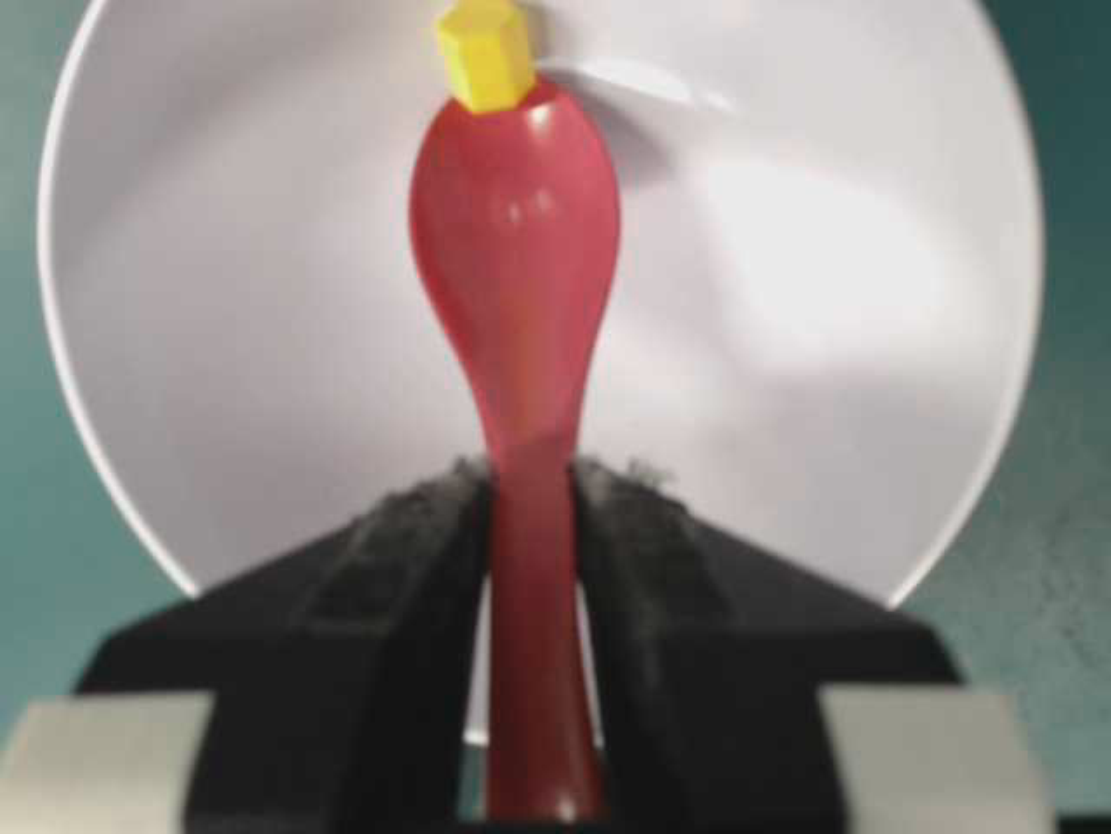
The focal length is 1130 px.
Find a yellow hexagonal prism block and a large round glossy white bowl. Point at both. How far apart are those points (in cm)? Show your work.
Yellow hexagonal prism block: pixel (483, 33), depth ≈ 17.2 cm
Large round glossy white bowl: pixel (816, 346), depth ≈ 21.0 cm
Difference across the image ≈ 7.5 cm
Depth difference = 21.0 - 17.2 = 3.8 cm
Total distance = √(difference across the image² + depth difference²) = √(7.5² + 3.8²) = 8.4 cm
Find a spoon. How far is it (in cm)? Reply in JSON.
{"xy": [507, 247], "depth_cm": 17.9}
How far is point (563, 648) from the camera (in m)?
0.148
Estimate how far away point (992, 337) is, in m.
0.170
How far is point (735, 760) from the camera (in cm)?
7.3
